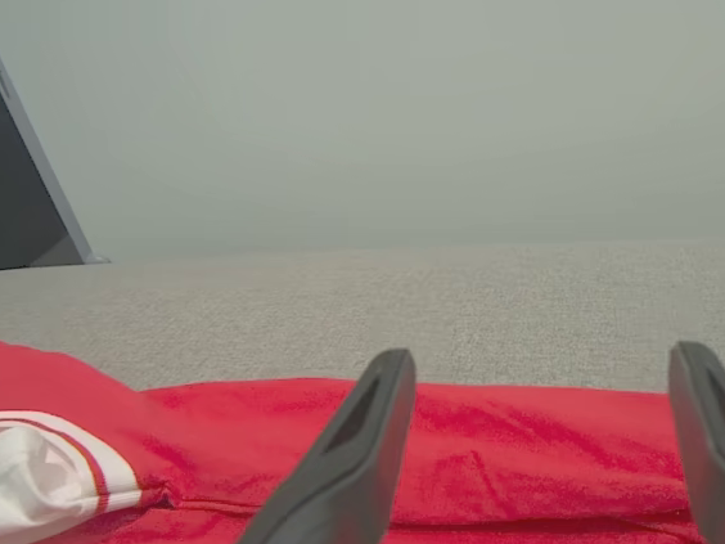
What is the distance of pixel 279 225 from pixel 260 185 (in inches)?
2.27

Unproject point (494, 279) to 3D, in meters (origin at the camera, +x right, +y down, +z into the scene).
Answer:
(0.085, 0.005, 0.414)

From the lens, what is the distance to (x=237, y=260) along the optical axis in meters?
0.562

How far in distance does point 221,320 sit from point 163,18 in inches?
20.54

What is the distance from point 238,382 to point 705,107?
0.575 meters

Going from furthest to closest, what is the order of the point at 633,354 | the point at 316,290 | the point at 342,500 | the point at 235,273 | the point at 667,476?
1. the point at 235,273
2. the point at 316,290
3. the point at 633,354
4. the point at 667,476
5. the point at 342,500

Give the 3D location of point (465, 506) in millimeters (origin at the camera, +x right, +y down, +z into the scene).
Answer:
(36, 86, 225)

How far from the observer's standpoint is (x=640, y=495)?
197 mm

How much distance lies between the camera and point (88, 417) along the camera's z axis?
32.1 cm

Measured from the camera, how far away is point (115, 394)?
0.332 m

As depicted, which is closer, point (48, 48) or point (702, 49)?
point (702, 49)

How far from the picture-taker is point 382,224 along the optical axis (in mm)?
855

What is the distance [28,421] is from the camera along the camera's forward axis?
32.4cm

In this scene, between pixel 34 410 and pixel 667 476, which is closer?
pixel 667 476

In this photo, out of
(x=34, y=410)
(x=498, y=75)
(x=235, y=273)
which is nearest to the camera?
(x=34, y=410)

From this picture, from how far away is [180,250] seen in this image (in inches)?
39.16

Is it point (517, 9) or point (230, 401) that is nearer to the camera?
point (230, 401)

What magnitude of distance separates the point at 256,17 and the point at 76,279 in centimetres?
37.4

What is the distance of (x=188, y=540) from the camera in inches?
10.17

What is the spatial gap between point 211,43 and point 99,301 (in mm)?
415

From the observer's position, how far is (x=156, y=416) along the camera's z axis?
317 millimetres

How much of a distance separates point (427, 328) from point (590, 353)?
10.0 centimetres

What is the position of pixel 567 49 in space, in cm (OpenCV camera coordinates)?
(21.8, -24.3, 66.8)
